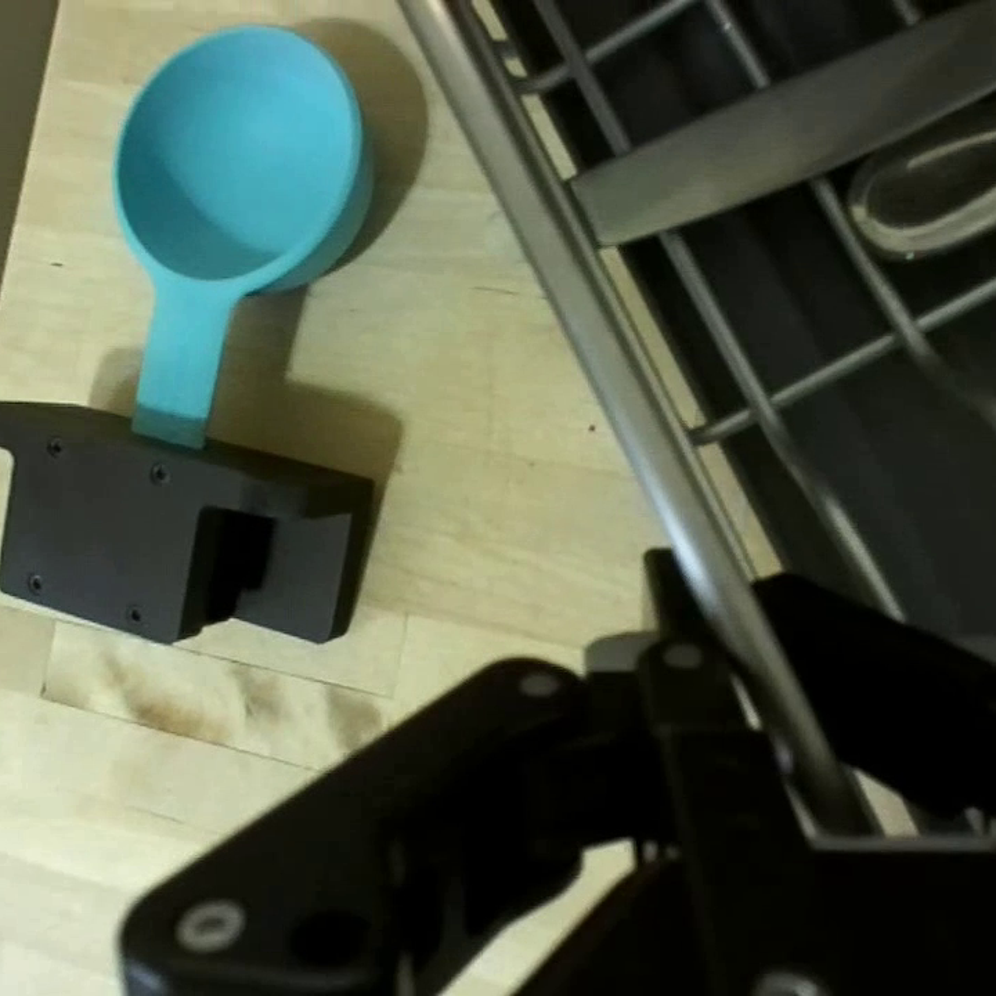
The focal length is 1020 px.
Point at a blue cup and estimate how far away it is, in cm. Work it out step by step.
Pixel: (241, 157)
Edges: (130, 244), (360, 226)
Span in pixels = sqrt((360 - 130)^2 + (244 - 226)^2) = 231 px
True span ≈ 5.9 cm
Distance = focal length * true span / span in pixels = 1020 * 5.9 / 231 = 26.1 cm
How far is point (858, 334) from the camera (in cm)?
22.3
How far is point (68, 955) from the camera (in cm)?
28.9
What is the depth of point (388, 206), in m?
0.281
